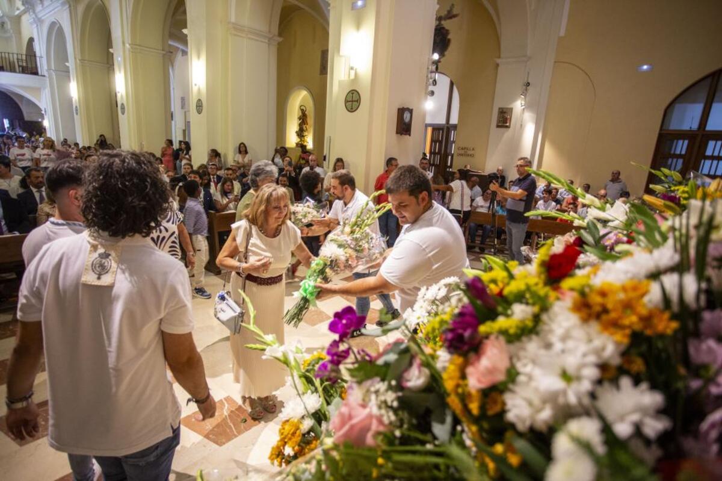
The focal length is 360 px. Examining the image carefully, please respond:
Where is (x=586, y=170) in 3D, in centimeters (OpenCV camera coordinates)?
(673, -208, 1075)

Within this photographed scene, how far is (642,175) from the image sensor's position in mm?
9945

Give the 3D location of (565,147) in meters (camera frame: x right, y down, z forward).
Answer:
(6.17, -2.81, 10.88)

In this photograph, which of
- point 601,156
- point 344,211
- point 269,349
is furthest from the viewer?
point 601,156

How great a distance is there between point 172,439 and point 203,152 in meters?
9.66

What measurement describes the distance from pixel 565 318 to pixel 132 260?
1.29 m

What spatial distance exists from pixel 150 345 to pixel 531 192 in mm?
5380

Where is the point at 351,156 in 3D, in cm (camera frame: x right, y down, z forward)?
(-19, -157, 679)

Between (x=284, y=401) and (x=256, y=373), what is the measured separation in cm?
40

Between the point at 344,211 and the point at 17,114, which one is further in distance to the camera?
the point at 17,114

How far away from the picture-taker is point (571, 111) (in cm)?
1070

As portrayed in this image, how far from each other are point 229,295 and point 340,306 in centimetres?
190

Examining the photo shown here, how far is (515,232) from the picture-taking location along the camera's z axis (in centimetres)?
575

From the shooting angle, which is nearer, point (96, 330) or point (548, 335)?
point (548, 335)

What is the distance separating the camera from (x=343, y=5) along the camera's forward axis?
20.8 ft

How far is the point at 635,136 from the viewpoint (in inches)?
393

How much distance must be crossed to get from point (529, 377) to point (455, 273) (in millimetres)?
1576

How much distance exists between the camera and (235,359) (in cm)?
282

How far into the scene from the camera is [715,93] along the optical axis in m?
9.03

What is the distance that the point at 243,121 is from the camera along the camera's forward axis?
945 centimetres

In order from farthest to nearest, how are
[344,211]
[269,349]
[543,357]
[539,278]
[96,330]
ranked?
[344,211]
[96,330]
[269,349]
[539,278]
[543,357]

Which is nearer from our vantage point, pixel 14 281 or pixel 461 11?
pixel 14 281

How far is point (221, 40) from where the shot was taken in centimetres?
899
